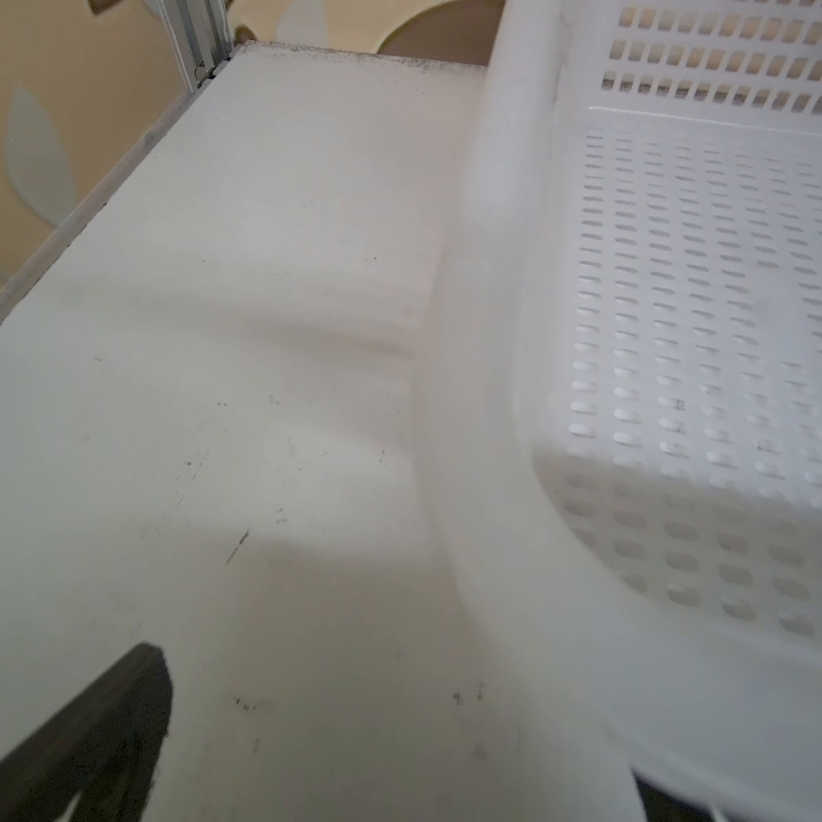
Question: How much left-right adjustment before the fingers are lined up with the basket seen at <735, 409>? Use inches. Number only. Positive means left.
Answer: -5.1

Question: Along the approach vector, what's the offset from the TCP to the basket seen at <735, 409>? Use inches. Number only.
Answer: 3.7

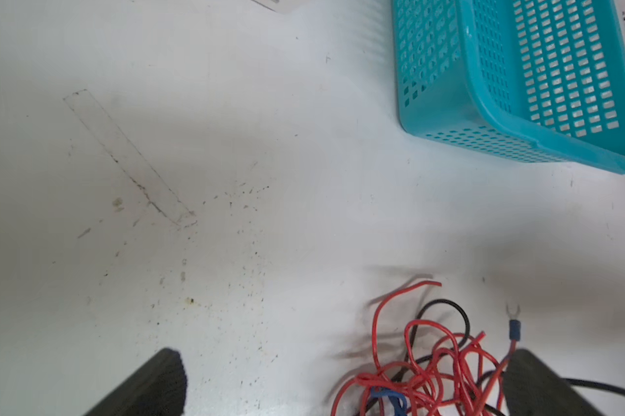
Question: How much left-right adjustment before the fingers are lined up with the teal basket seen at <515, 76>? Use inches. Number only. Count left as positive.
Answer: -8.3

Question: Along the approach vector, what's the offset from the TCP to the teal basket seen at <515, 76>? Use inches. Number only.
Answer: 14.0

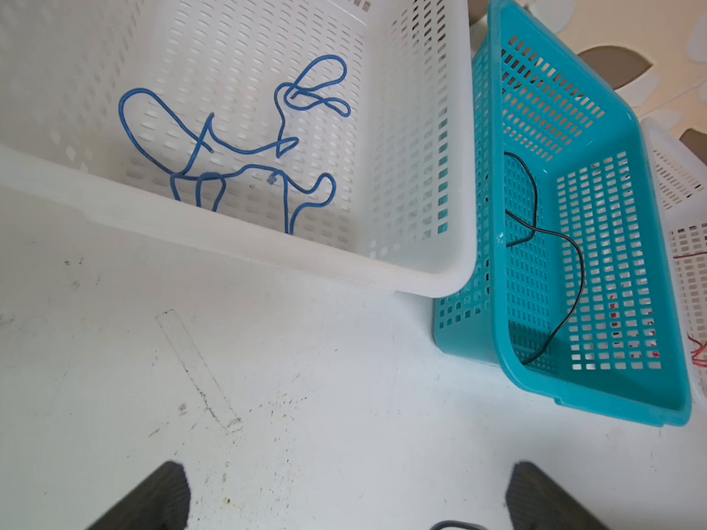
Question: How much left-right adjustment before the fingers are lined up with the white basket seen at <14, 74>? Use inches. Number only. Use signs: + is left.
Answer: 5.7

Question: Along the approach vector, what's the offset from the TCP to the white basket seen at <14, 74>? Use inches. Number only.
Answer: 4.2

